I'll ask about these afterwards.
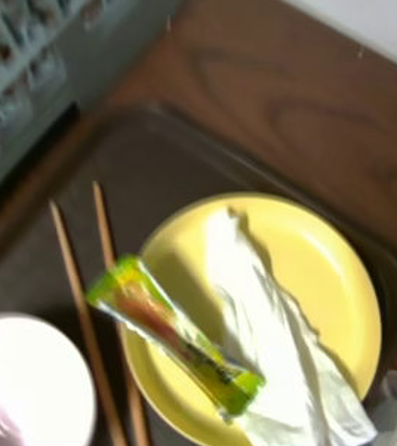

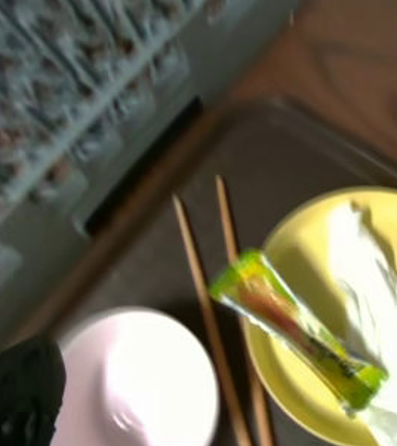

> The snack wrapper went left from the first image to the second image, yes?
no
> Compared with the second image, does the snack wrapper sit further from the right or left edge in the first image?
right
